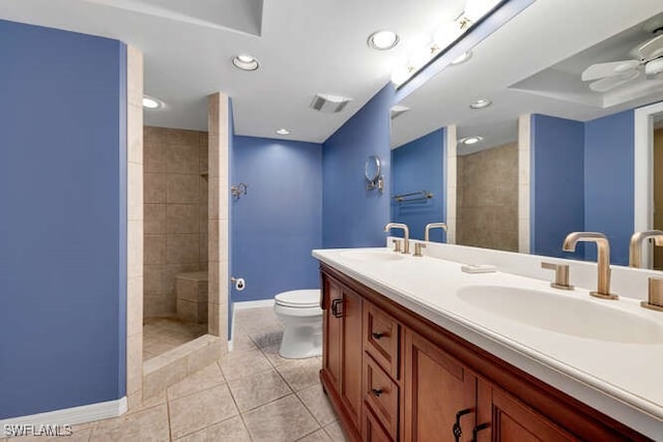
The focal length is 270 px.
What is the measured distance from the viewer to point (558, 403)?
412 millimetres

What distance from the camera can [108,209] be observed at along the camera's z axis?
146cm

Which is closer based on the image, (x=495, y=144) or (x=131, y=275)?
(x=495, y=144)

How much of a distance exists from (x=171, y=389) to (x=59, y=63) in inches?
76.1

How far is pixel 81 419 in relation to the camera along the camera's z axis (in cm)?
141

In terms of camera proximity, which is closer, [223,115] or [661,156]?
[661,156]

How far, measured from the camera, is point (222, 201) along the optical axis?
6.91 feet

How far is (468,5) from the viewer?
3.89ft

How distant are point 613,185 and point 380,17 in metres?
1.15

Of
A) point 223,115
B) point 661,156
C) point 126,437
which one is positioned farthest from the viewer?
point 223,115

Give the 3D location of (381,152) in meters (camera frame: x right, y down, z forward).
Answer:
(0.38, -0.51, 2.04)

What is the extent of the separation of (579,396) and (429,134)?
4.70 ft

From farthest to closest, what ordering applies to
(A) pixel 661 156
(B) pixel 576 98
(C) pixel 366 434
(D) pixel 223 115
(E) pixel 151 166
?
(E) pixel 151 166 > (D) pixel 223 115 > (C) pixel 366 434 > (B) pixel 576 98 > (A) pixel 661 156

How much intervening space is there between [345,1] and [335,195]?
206 centimetres

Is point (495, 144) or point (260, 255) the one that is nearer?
point (495, 144)

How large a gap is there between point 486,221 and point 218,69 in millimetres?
1826

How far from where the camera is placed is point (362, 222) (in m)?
2.45

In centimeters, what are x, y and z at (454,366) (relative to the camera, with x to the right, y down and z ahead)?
(28, 34, 63)

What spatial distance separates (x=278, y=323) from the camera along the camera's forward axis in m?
2.80

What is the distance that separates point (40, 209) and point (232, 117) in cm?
155

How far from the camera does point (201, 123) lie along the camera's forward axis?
110 inches

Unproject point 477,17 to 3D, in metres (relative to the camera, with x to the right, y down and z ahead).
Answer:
(0.63, -0.89, 1.19)

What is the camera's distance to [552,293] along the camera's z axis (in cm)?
79
